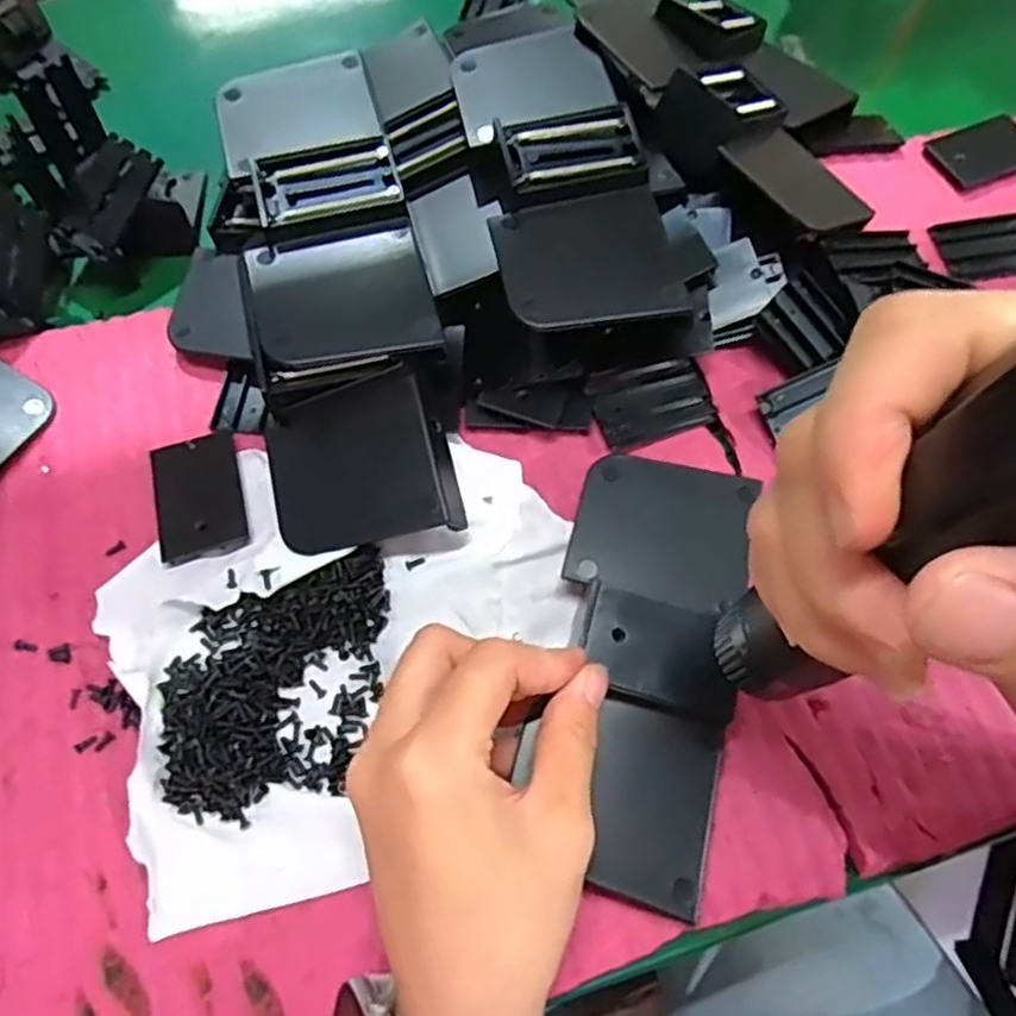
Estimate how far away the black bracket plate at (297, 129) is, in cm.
34.8
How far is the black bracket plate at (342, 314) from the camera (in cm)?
32.3
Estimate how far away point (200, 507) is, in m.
0.330
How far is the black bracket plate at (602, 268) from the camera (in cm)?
32.5
